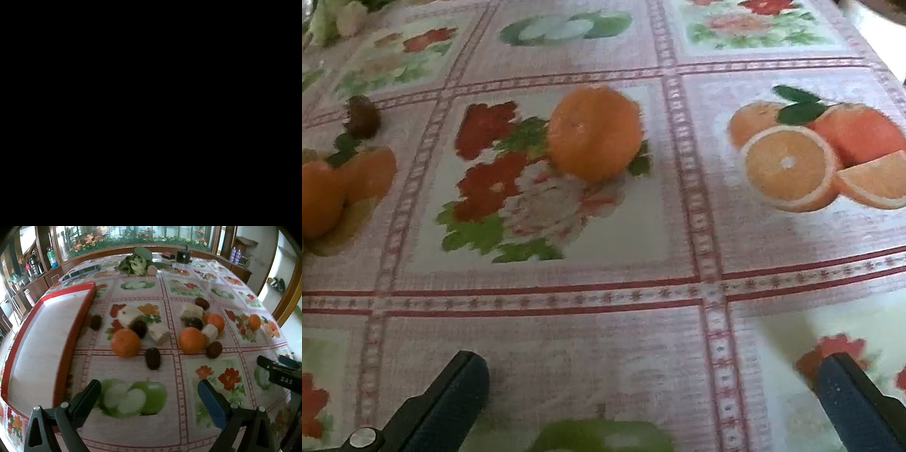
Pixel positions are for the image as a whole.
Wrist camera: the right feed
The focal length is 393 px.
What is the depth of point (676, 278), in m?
0.129
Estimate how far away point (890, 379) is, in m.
0.103
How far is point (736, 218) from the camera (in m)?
0.140
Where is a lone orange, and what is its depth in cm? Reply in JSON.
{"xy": [595, 134], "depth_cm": 13.1}
